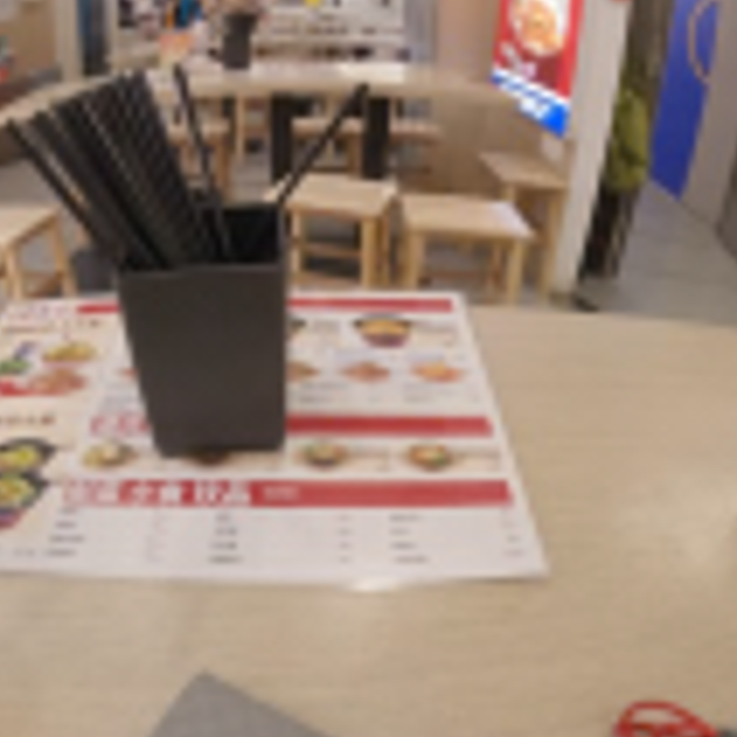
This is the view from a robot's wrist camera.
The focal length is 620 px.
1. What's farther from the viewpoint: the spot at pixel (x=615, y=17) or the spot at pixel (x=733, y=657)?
The spot at pixel (x=615, y=17).
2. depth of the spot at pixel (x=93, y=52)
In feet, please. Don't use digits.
Fifteen feet.
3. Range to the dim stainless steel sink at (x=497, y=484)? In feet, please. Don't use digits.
Not in view.
